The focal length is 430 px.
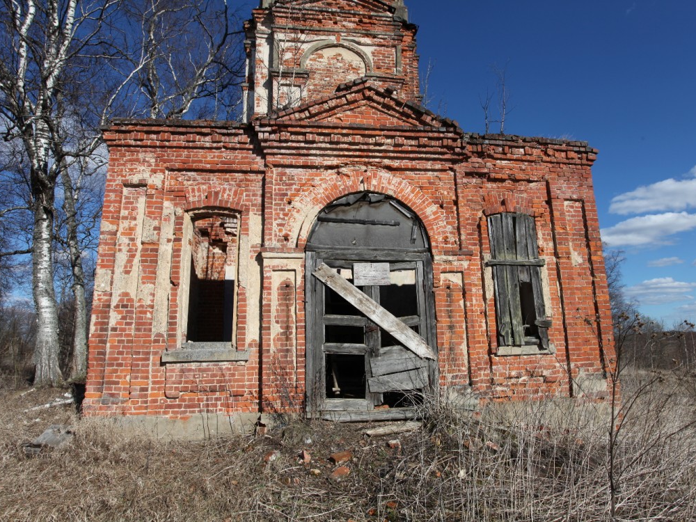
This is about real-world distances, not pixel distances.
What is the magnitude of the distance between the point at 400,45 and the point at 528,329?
29.5 feet

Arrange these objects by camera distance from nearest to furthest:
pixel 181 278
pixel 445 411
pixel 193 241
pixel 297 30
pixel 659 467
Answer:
pixel 659 467, pixel 445 411, pixel 181 278, pixel 193 241, pixel 297 30

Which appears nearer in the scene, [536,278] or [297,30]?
[536,278]

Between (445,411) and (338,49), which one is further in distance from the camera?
(338,49)

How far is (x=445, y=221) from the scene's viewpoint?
694 centimetres

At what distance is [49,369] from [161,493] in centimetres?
767

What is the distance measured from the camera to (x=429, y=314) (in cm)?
663

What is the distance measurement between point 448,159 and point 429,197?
752 millimetres

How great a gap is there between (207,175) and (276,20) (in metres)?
7.46

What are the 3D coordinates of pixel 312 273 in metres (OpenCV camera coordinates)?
(-0.54, 0.18, 6.52)

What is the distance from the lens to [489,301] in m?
6.95

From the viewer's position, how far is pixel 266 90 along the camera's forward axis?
12.4 m

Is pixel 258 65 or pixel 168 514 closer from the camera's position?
pixel 168 514

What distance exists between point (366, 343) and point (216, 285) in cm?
509

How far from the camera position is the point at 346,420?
607 cm

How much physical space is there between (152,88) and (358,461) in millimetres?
16895

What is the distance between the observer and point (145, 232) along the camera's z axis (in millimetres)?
6611

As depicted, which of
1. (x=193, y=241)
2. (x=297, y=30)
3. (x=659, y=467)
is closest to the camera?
(x=659, y=467)

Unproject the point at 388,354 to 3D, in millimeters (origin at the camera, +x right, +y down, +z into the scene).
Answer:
(617, 1403, 6413)

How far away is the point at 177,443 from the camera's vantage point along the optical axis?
582cm

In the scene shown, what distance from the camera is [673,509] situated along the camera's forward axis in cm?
345

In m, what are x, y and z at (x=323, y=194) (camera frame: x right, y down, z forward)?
(-0.37, -1.05, 6.79)

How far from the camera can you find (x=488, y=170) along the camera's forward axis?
289 inches
